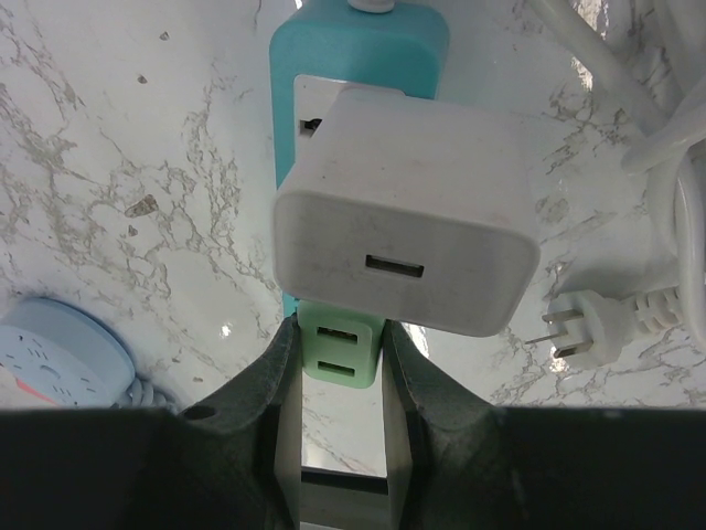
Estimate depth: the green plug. 13.1 centimeters.
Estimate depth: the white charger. 8.0 centimeters.
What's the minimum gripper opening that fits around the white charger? 4.8 centimeters.
